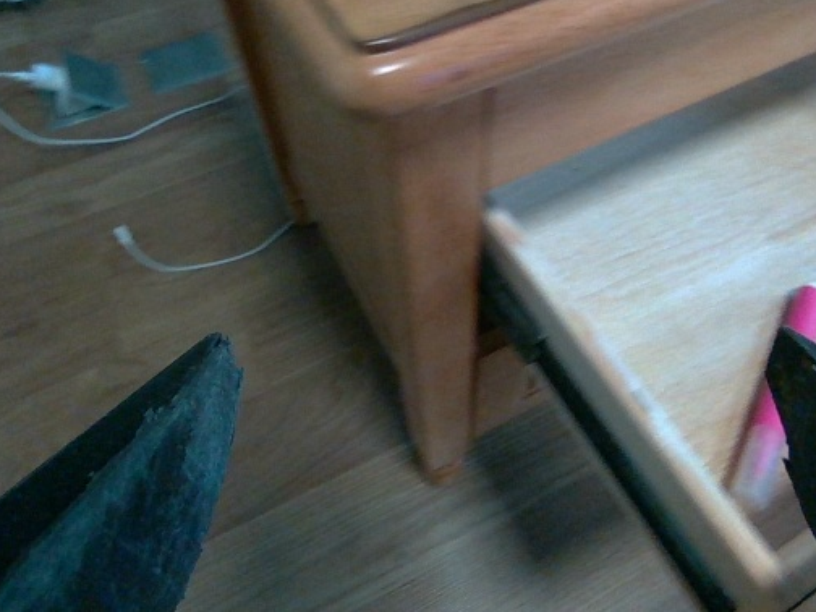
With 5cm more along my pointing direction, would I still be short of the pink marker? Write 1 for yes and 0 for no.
1
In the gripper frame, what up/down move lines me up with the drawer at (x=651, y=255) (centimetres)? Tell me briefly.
Move the gripper 13.6cm down.
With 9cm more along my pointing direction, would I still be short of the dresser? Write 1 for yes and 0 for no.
1
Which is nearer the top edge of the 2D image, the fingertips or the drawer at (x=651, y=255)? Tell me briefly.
The drawer at (x=651, y=255) is nearer the top of the 2D image than the fingertips.
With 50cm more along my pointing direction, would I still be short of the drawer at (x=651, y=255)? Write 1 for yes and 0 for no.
0
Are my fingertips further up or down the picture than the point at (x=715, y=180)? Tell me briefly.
The fingertips are further down in the picture.
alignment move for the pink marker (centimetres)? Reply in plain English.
14.4cm to the right and 17.9cm down to line up with the pink marker.
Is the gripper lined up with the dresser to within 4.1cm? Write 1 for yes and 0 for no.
1
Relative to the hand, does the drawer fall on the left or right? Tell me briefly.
My answer: right.
